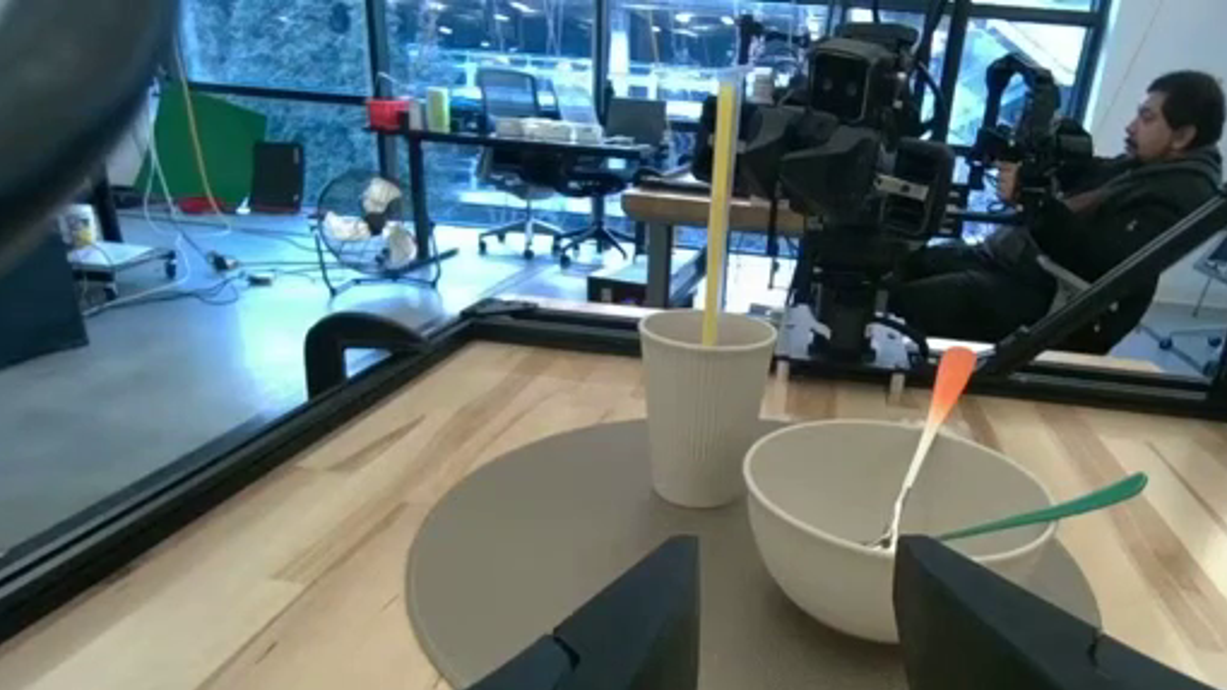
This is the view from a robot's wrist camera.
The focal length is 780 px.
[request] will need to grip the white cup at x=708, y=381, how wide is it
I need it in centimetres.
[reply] 6.7 centimetres.
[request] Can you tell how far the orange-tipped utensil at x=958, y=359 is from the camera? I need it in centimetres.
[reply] 46.3 centimetres.
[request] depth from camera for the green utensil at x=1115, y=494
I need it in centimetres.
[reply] 33.9 centimetres.
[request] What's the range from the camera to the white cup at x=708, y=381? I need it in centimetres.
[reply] 44.9 centimetres.
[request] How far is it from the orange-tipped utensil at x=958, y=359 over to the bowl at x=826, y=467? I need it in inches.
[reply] 4.2 inches.
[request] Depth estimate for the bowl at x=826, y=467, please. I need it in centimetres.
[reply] 44.2 centimetres.
